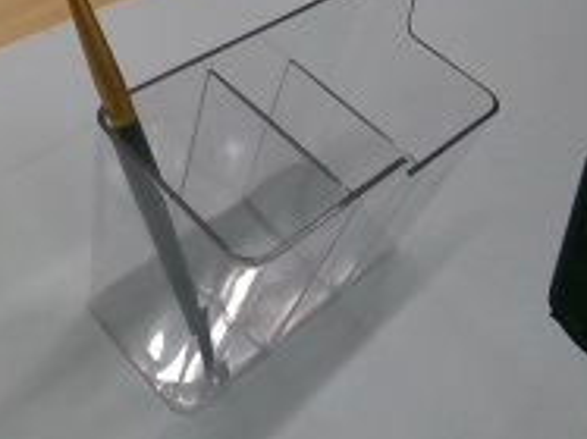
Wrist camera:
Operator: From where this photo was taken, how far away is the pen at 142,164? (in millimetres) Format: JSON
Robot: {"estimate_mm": 166}
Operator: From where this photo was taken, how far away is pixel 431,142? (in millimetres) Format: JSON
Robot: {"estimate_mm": 258}
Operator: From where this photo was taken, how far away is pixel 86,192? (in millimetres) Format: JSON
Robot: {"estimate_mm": 279}
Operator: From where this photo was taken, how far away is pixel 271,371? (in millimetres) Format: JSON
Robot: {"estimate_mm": 254}
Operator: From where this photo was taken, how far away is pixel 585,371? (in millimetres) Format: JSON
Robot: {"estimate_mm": 294}
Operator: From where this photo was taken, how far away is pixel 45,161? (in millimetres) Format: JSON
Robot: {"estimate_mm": 283}
